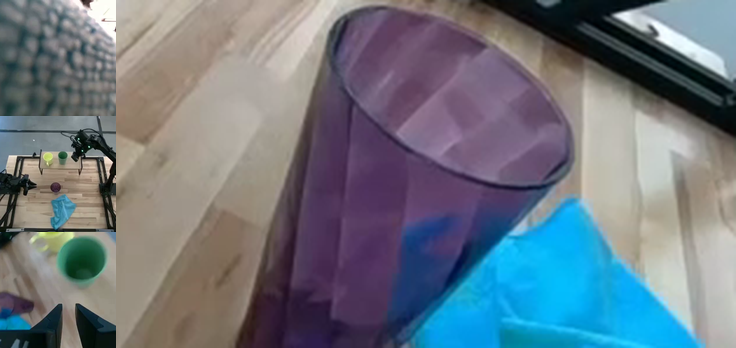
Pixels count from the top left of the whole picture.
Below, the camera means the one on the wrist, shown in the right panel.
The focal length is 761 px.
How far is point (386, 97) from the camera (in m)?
0.29
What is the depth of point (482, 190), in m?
0.23
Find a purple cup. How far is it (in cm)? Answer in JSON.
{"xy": [390, 190], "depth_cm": 23.5}
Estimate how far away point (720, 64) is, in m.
0.83
